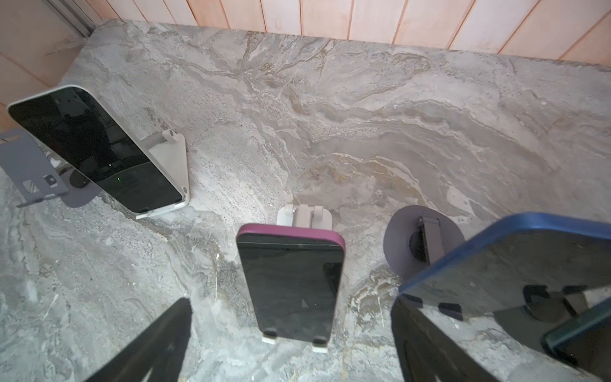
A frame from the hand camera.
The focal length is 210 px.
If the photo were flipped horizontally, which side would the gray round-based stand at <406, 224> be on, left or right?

left

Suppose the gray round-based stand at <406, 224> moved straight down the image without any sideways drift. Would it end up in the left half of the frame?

no

